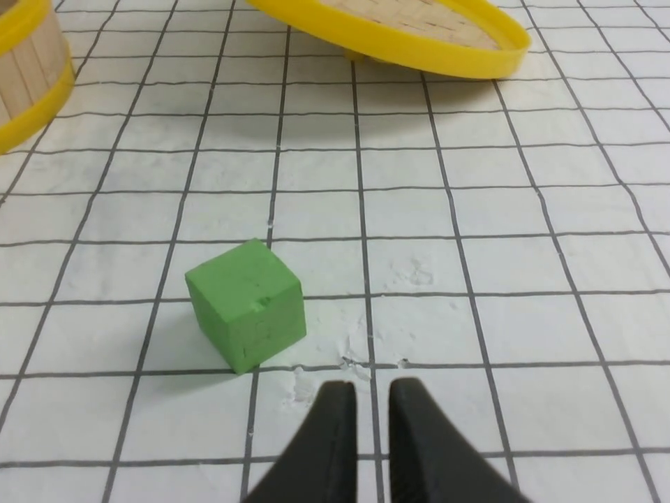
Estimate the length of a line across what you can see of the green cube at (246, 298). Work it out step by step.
Physical size ≈ 4.4 cm
Edge pixels: (221, 254), (277, 353)
Size in the image = √((277 − 221)² + (353 − 254)²) = 114 px
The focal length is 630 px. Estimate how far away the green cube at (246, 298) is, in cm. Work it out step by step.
Depth = focal length × physical size / size in the image = 630 × 4.4 / 114 = 24.3 cm
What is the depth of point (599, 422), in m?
0.22
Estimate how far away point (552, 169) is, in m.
0.33
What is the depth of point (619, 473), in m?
0.21
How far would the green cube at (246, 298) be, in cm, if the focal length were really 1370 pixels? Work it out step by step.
Depth = focal length × physical size / size in the image = 1370 × 4.4 / 114 = 52.9 cm
